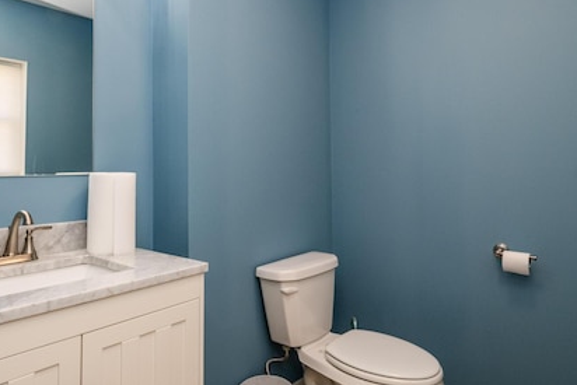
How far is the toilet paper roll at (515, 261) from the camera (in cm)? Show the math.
Opposite edges: (501, 263), (530, 263)
Real size ≈ 12.5 cm
Size in the image = 530 - 501 = 29 px
Focal length ≈ 400 px
Distance from the camera = focal length × real size / size in the image = 400 × 12.5 / 29 = 172.4 cm
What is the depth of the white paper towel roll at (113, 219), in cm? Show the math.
Opposite edges: (111, 172), (111, 256)
Real size ≈ 30.6 cm
Size in the image = 256 - 172 = 84 px
Distance from the camera = focal length × real size / size in the image = 400 × 30.6 / 84 = 145.7 cm
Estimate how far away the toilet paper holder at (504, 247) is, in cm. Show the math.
Opposite edges: (492, 251), (538, 257)
Real size ≈ 20.7 cm
Size in the image = √((538 - 492)² + (257 - 251)²) = 46 px
Distance from the camera = focal length × real size / size in the image = 400 × 20.7 / 46 = 180.0 cm
